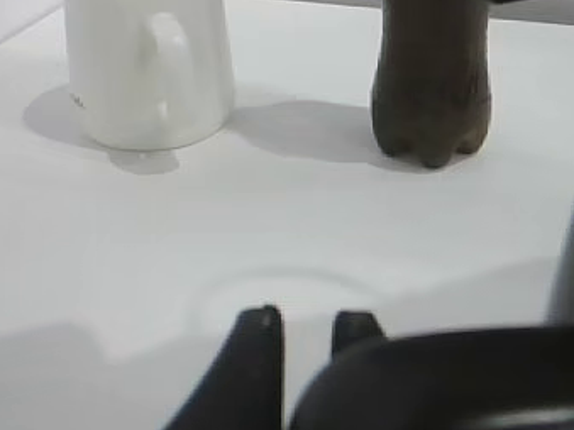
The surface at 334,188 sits 0.411 meters from the camera.
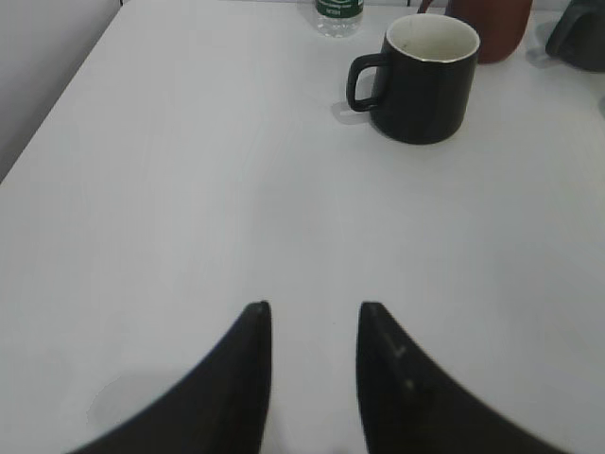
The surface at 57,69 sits 0.547 meters from the camera.
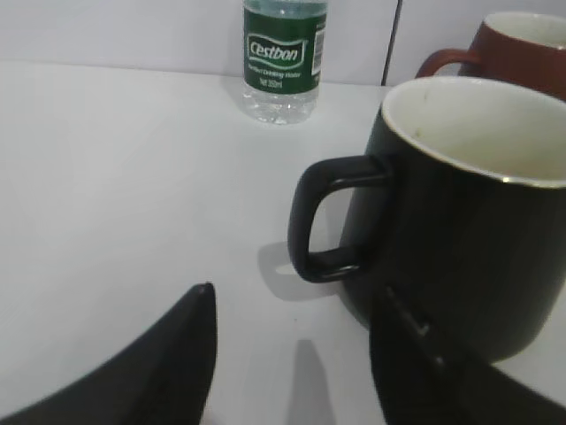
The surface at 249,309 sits 0.190 meters from the camera.
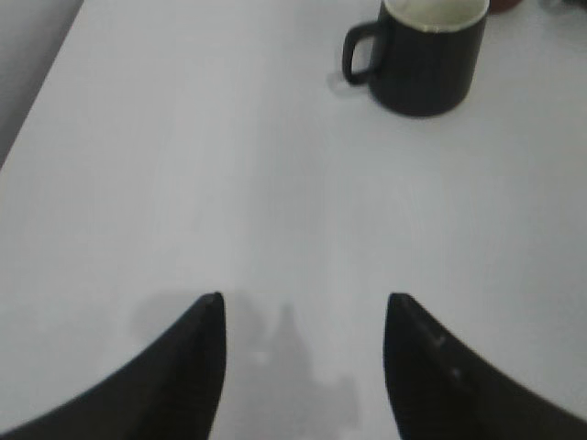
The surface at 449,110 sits 0.395 meters from the camera.
